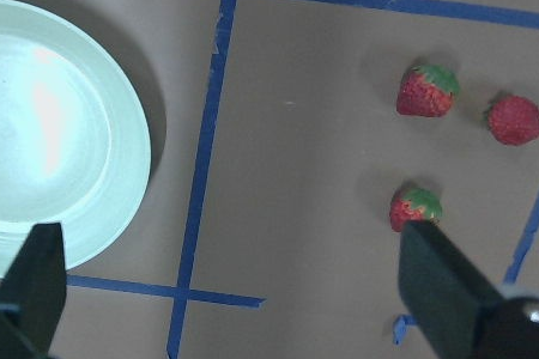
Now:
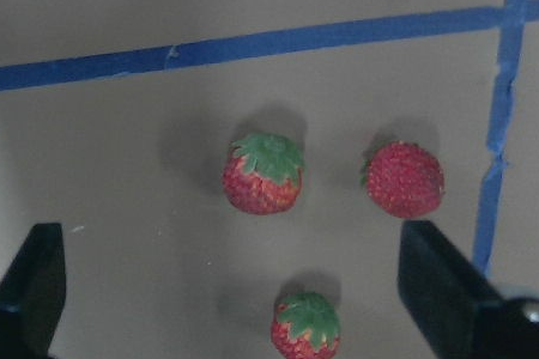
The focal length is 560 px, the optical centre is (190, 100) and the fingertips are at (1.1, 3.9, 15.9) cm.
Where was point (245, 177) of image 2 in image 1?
[424, 84]
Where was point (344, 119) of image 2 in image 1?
[484, 72]
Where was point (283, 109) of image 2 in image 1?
[448, 55]
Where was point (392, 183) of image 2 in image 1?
[510, 117]
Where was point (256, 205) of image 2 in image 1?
[426, 104]
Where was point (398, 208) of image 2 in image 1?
[510, 134]
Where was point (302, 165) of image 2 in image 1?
[457, 90]
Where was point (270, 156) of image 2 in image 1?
[443, 75]
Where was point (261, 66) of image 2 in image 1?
[444, 22]
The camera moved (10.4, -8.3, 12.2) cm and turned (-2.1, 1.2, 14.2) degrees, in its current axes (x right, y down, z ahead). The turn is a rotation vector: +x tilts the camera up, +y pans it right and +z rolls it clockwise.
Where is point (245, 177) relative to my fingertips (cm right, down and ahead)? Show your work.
Match in image 1: (424, 84)
Lens distortion: small
Without the rotation = (424, 84) rotated by (2.1, -1.2, -14.2) degrees = (398, 9)
Disparity in y = 9 - 177 = -168 px
Pixels from centre = 9 - 100 = -91 px
Depth = (focal length · move down - pixels from centre · move ahead) / disparity = (560 · (-8.3) - (-91) · 12.2) / (-168) = (-4648 - (-1110.2)) / (-168) = -3537.8 / (-168) = 21.1 cm
Right of the camera = (x - centre x) · depth / focal length = (245 - 190) · 21.1 / 560 = 2.1 cm
Down from the camera = (y - centre y) · depth / focal length = (177 - 100) · 21.1 / 560 = 2.9 cm
Offset = (right, down, depth) - fingertips = (2.1, 2.9, 21.1) - (1.1, 3.9, 15.9) = (1.0, -1.0, 5.2) cm
If I closed now, would that point be between the fingertips? no
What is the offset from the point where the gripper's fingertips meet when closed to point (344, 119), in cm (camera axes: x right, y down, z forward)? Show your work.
Match in image 1: (484, 72)
Lens distortion: small
Without the rotation = (484, 72) rotated by (2.1, -1.2, -14.2) degrees = (452, -18)
Disparity in y = -18 - 119 = -137 px
Pixels from centre = -18 - 100 = -118 px
Depth = (focal length · move down - pixels from centre · move ahead) / disparity = (560 · (-8.3) - (-118) · 12.2) / (-137) = (-4648 - (-1439.6)) / (-137) = -3208.4 / (-137) = 23.4 cm
Right of the camera = (x - centre x) · depth / focal length = (344 - 190) · 23.4 / 560 = 6.4 cm
Down from the camera = (y - centre y) · depth / focal length = (119 - 100) · 23.4 / 560 = 0.8 cm
Offset = (right, down, depth) - fingertips = (6.4, 0.8, 23.4) - (1.1, 3.9, 15.9) = (5.3, -3.1, 7.5) cm
If I closed now, would that point be between the fingertips? no
